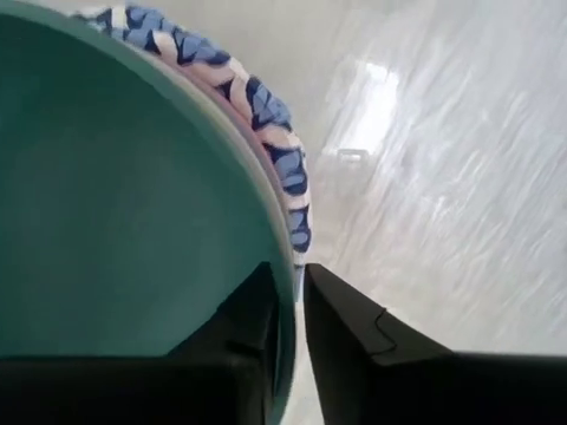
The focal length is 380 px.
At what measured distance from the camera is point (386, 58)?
213 millimetres

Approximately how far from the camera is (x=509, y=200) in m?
0.226

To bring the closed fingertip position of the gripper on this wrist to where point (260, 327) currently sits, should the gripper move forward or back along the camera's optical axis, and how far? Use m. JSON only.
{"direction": "back", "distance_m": 0.042}

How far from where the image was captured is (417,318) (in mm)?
230

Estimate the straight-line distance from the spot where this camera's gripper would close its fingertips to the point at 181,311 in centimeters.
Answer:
5.4

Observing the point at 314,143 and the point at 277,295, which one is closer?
the point at 277,295

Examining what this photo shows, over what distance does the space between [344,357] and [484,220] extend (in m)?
0.185

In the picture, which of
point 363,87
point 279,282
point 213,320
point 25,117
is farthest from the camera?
point 363,87

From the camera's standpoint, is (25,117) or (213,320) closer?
(213,320)

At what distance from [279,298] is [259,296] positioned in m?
0.011

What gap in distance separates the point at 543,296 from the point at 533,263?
0.021m

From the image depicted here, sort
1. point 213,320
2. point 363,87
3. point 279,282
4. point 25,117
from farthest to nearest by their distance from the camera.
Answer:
point 363,87 → point 25,117 → point 279,282 → point 213,320

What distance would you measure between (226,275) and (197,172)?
0.038 metres

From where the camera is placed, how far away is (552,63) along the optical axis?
220 mm

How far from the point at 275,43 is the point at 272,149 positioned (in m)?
0.090

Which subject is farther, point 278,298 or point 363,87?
point 363,87

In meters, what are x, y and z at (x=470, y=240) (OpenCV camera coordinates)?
(0.106, 0.016, 0.227)

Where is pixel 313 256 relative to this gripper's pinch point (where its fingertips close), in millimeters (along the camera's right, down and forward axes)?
(16, 7, 112)

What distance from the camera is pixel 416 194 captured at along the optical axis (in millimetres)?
222

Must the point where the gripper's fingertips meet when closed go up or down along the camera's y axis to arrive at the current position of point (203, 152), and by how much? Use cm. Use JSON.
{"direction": "up", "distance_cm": 3.8}

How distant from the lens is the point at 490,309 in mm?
232

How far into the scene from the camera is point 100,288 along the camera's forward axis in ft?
0.467

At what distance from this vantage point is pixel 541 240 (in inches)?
9.04

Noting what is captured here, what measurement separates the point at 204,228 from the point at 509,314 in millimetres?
195

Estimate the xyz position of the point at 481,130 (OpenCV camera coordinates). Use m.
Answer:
(0.109, -0.045, 0.221)

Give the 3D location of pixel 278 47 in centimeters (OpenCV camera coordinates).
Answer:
(-0.3, -9.0, 20.9)

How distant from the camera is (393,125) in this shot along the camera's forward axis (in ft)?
0.713
